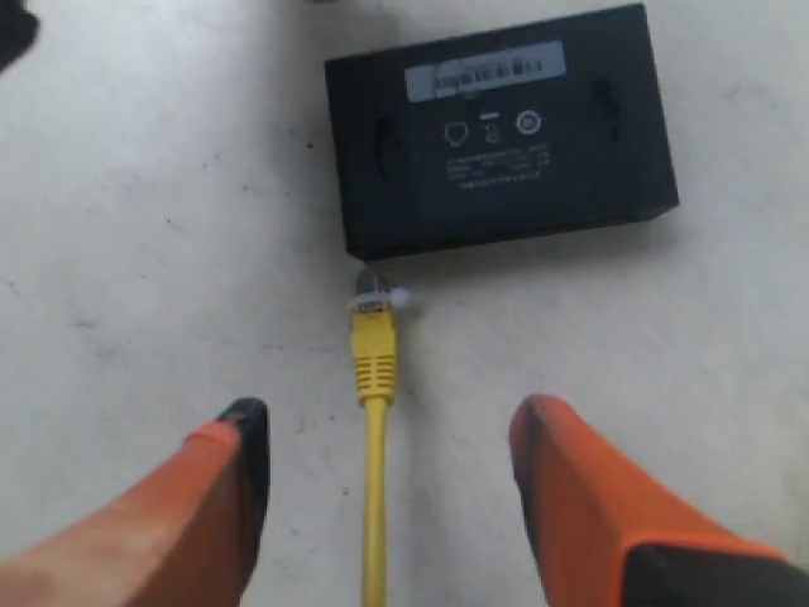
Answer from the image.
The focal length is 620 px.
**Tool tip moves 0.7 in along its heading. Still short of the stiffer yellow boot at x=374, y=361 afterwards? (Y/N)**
Y.

